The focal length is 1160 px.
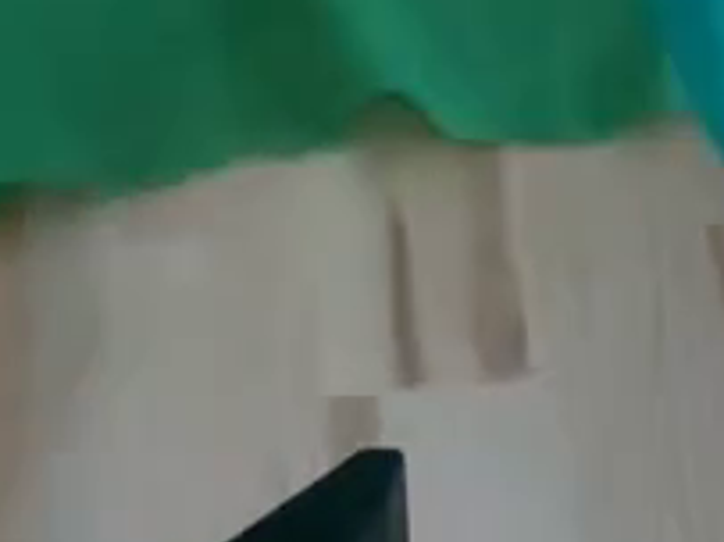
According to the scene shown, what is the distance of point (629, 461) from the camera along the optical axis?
22.7 centimetres

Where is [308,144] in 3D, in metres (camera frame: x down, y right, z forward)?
(-0.029, -0.011, 0.272)

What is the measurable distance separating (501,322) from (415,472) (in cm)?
3.8

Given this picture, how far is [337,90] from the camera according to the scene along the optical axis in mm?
279

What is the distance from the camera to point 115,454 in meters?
0.235

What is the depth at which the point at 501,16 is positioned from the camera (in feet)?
0.944

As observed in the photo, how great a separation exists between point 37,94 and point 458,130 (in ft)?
0.322

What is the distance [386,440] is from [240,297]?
0.046 meters

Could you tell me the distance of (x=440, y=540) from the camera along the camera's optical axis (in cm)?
22.2

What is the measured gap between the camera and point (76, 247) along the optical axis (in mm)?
261

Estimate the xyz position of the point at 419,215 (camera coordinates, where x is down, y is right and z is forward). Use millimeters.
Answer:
(-12, 14, 260)

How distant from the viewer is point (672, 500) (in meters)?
0.222

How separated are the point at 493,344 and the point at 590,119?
0.210ft

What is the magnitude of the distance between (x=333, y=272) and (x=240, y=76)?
0.059 metres

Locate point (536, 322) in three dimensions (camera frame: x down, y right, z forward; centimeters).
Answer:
(1.1, 3.8, 24.5)

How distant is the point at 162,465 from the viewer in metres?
0.234

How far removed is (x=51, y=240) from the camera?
0.262 metres
